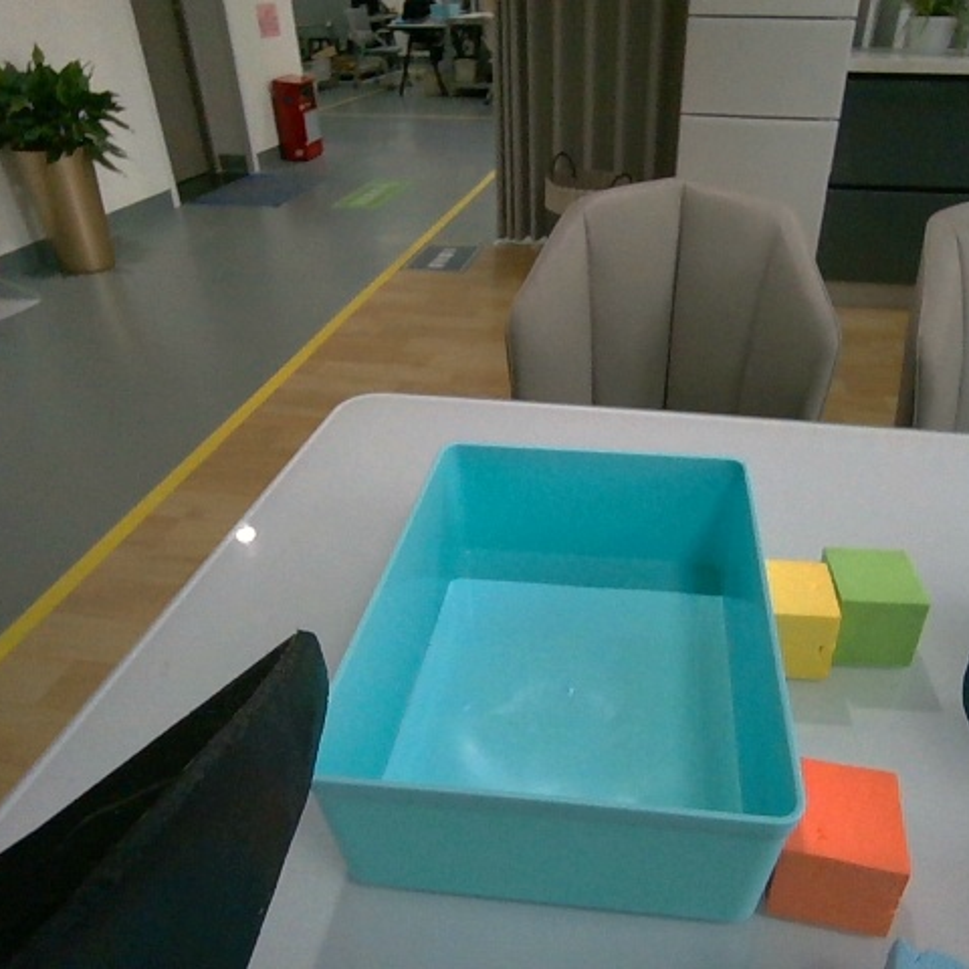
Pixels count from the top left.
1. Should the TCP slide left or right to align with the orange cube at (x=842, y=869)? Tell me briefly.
Right!
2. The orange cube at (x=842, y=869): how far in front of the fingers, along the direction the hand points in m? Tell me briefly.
0.169 m forward.
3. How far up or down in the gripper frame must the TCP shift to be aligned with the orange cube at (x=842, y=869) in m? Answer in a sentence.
Go 0.282 m down.
